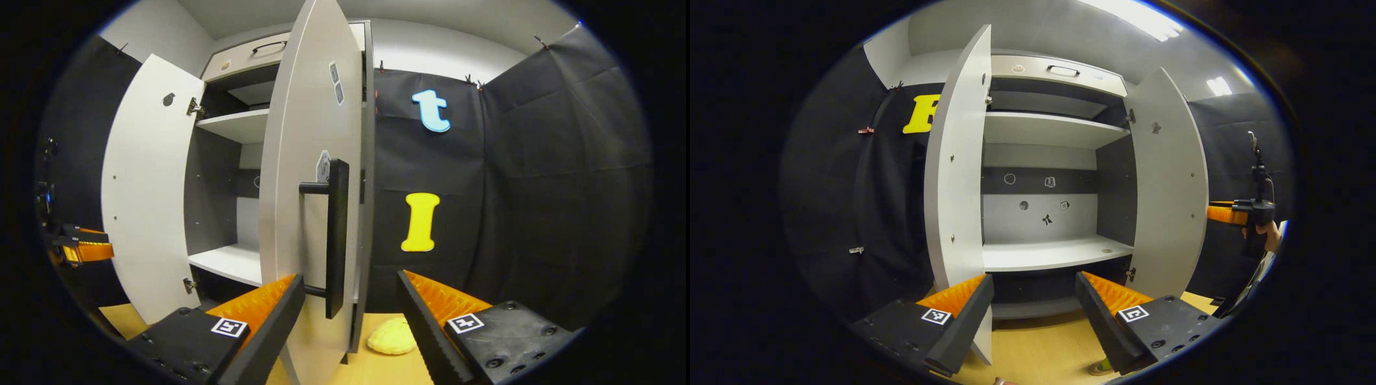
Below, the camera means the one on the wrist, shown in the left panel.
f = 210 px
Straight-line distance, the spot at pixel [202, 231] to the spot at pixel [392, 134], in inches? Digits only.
34.7
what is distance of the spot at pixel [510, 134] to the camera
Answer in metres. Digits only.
0.684
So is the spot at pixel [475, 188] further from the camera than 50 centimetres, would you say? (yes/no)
Yes
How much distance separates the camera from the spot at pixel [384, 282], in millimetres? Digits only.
908
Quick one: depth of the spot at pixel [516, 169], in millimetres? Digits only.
657
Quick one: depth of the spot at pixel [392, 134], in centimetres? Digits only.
89.9
